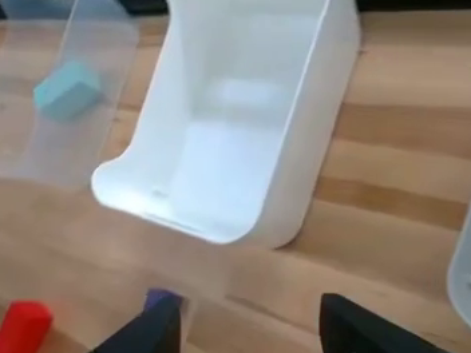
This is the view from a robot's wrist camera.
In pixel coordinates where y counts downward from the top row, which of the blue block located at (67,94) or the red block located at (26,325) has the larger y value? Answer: the red block
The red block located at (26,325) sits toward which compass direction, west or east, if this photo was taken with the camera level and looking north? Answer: west
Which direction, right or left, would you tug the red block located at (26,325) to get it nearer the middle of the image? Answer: right
